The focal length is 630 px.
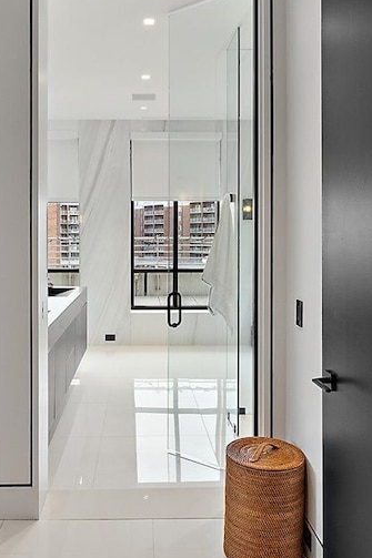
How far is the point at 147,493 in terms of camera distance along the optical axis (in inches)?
129

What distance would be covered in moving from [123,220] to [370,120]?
5.73 meters

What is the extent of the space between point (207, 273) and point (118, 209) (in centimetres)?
409

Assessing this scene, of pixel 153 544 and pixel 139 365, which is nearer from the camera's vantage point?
pixel 153 544

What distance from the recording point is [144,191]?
7.38 metres

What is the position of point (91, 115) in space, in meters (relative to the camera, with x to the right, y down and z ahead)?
(-1.06, -1.84, 6.93)

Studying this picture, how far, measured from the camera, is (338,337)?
2.13 m

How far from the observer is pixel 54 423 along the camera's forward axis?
407 centimetres

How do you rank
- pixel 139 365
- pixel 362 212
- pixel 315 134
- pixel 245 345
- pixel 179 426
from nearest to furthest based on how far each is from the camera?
pixel 362 212, pixel 315 134, pixel 245 345, pixel 179 426, pixel 139 365

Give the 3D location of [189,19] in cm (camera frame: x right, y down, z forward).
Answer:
(2, -141, 334)

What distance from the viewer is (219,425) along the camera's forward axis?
3.43 metres

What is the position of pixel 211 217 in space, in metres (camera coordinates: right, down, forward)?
(0.13, -0.33, 3.40)

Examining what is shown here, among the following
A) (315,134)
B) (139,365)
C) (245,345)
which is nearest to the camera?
(315,134)

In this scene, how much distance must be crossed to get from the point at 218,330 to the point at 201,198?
2.34ft

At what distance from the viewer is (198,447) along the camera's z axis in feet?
11.9

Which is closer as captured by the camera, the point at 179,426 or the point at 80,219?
the point at 179,426

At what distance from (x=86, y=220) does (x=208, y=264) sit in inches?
163

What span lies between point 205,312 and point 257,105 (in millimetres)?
1130

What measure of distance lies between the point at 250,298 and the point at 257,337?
21 cm

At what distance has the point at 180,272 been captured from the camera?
12.5 ft

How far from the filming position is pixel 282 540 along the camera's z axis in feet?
8.31

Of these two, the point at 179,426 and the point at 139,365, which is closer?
the point at 179,426

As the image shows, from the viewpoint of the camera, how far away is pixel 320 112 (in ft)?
7.67
